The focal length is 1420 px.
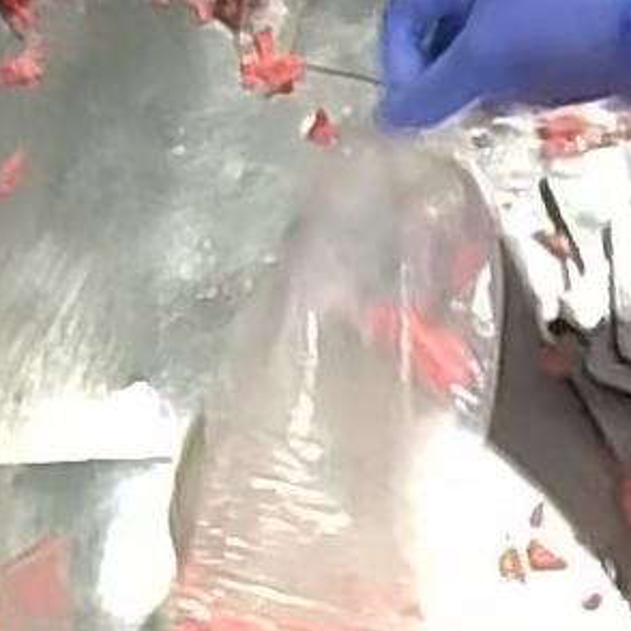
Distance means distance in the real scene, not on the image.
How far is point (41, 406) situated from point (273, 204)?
0.508 feet

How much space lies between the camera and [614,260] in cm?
67.7

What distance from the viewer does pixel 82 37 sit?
741mm

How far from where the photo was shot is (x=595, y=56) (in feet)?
1.78

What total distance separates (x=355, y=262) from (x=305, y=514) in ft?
0.37

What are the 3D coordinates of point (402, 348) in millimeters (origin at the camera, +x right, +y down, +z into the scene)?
(34, 13, 569)

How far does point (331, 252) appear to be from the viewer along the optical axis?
0.60 meters

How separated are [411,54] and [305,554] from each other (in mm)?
209

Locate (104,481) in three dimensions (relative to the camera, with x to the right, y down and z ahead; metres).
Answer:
(-0.093, 0.073, 0.622)

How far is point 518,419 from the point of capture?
2.138ft

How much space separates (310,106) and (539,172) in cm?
12.0

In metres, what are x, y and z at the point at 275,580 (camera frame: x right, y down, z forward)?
(-0.015, 0.095, 0.520)

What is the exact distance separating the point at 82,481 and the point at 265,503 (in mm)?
122

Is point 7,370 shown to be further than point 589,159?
No

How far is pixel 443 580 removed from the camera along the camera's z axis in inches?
24.26

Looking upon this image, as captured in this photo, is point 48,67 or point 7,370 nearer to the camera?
point 7,370

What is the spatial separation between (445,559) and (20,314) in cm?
22.2

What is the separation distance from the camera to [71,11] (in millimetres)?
753

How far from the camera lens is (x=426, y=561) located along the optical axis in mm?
621

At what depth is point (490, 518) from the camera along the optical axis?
634mm
